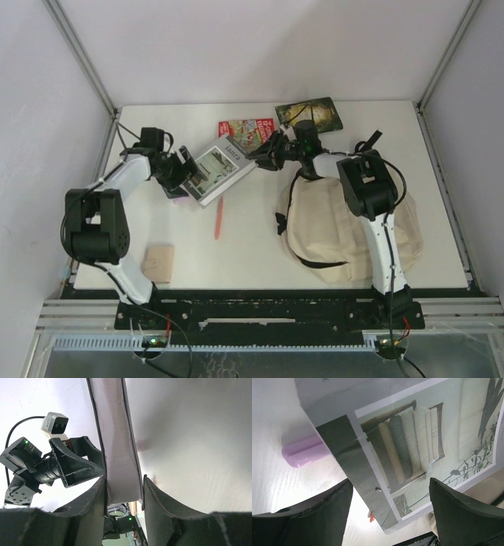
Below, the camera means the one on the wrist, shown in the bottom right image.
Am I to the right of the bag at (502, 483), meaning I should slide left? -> No
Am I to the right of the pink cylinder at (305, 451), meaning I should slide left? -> Yes
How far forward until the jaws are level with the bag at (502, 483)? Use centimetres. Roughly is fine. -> ~8 cm
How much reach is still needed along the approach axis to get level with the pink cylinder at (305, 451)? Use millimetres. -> ~17 mm
